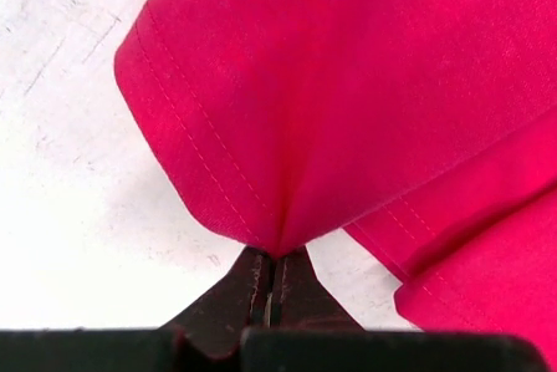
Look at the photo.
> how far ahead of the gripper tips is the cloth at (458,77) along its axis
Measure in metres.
0.018
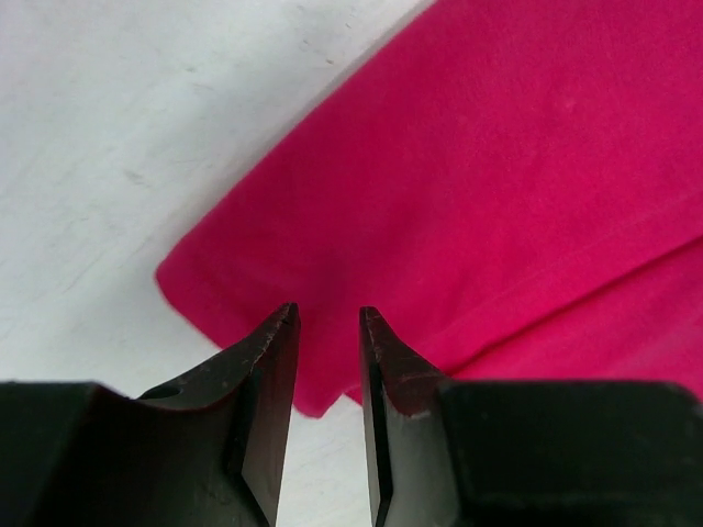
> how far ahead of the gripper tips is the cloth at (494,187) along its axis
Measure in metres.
0.039
